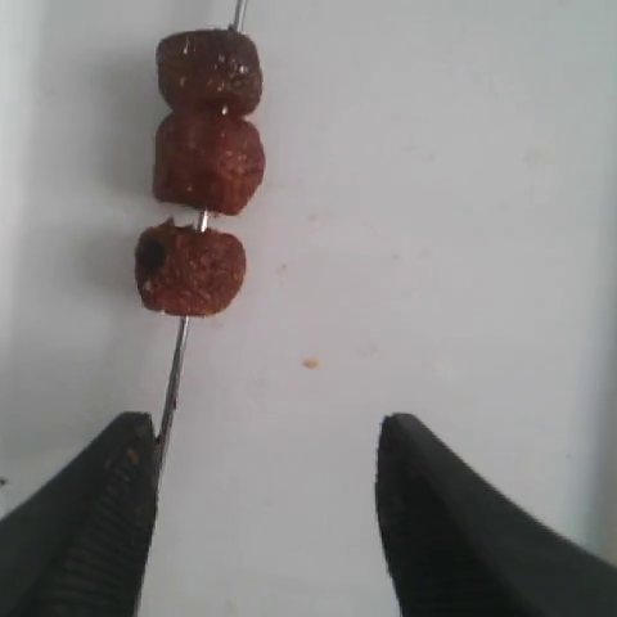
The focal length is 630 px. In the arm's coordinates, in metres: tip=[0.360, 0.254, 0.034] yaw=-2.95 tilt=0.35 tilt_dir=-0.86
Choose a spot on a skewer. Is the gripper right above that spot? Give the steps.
Skewer: at (171, 397)
Going straight down, the gripper lands at: (291, 397)
Error right in the image ≈ -0.032 m
Error up in the image ≈ -0.002 m
Image right, in the arm's axes = (cos(yaw), sin(yaw)) = (cos(-2.95), sin(-2.95)) = (-0.982, -0.190)
Image up, in the arm's axes = (-sin(yaw), cos(yaw)) = (0.190, -0.982)
Move = error right × image right + error up × image up = -0.032 × (-0.982, -0.190) + (-0.002) × (0.190, -0.982) = (0.031, 0.008) m
Target = tip + move = (0.360, 0.254) + (0.031, 0.008) = (0.391, 0.262) m
Length of the move = √(0.031² + 0.008²) = 0.032 m
Lined up (within 0.02 m)? 0.032 ≥ 0.02, so no
